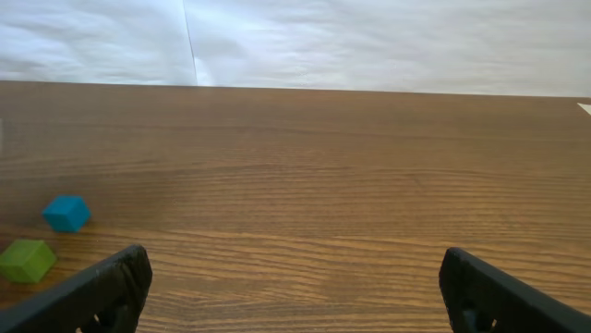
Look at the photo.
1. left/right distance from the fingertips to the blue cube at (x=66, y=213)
Roughly 0.232 m to the left for the blue cube at (x=66, y=213).
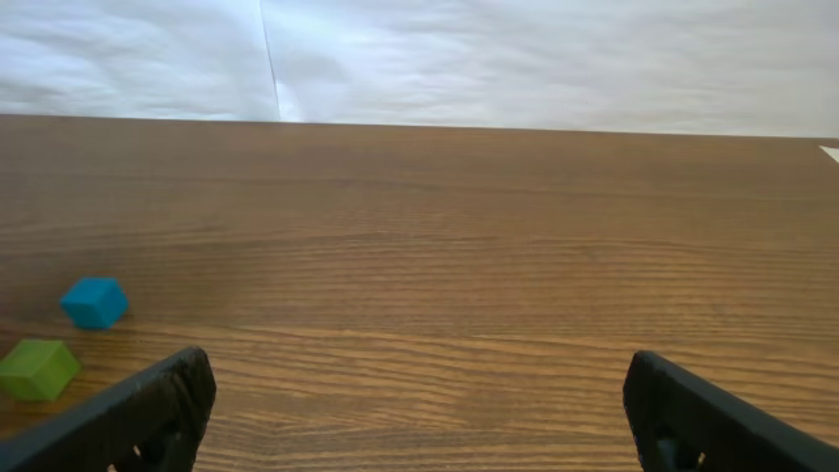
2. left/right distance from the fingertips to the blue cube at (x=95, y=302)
Roughly 0.232 m to the left for the blue cube at (x=95, y=302).
